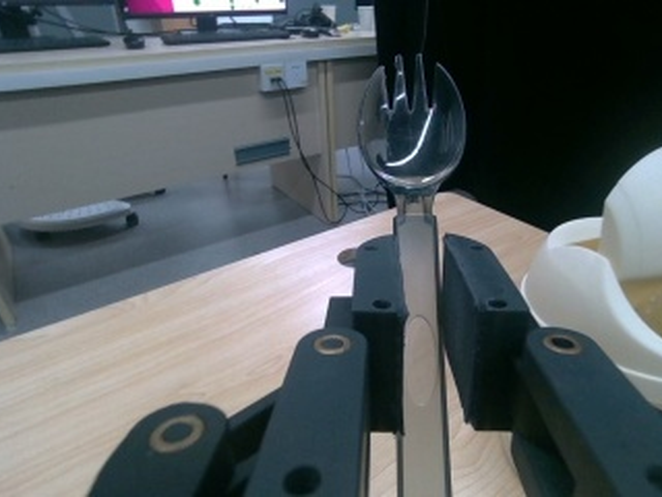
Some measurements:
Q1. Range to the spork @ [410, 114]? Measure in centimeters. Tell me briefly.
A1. Along the camera's viewing axis, the spork @ [410, 114] is 12.5 cm out.

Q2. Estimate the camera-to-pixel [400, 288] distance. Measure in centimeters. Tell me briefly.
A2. The camera sees pixel [400, 288] at a depth of 8.2 cm.

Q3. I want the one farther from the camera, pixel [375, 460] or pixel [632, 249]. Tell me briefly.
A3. Of pixel [375, 460] and pixel [632, 249], the one sitting further away is pixel [375, 460].

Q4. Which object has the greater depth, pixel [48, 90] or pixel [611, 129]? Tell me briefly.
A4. Of the pair pixel [48, 90] and pixel [611, 129], the one farther out is pixel [48, 90].

